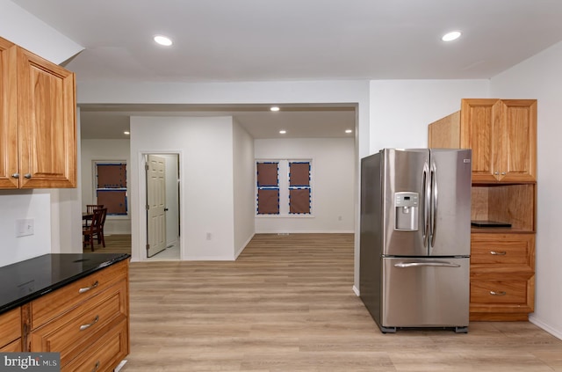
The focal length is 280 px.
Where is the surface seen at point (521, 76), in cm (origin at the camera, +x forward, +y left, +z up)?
(298, -253, 116)

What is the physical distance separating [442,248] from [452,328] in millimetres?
802

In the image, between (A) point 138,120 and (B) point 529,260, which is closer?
(B) point 529,260

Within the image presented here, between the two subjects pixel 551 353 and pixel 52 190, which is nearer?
pixel 551 353

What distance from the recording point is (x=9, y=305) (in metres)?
1.24

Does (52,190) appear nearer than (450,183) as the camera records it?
No

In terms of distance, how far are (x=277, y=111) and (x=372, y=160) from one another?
231 cm

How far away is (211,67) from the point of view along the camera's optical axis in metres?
3.04

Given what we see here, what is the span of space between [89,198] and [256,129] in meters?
4.90

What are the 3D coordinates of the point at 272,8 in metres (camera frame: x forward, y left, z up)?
(2.01, 0.06, 1.26)

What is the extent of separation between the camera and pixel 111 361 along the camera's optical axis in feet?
6.29

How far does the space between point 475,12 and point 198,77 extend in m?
2.70

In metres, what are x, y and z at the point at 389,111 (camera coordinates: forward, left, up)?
(3.45, -1.32, 0.91)

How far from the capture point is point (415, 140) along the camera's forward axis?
3.42 meters

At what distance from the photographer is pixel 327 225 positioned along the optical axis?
25.1 feet

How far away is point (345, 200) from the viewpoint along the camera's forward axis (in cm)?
761

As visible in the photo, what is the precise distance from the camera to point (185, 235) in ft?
16.9

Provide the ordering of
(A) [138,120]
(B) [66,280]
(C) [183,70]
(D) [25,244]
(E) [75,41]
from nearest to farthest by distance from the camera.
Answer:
(B) [66,280] < (D) [25,244] < (E) [75,41] < (C) [183,70] < (A) [138,120]

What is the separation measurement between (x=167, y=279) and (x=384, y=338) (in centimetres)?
306

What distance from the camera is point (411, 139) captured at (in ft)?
11.2

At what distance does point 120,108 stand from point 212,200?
2.08 m

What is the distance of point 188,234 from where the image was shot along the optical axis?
5.14m

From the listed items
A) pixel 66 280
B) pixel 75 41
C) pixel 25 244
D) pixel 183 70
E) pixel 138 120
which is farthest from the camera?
pixel 138 120
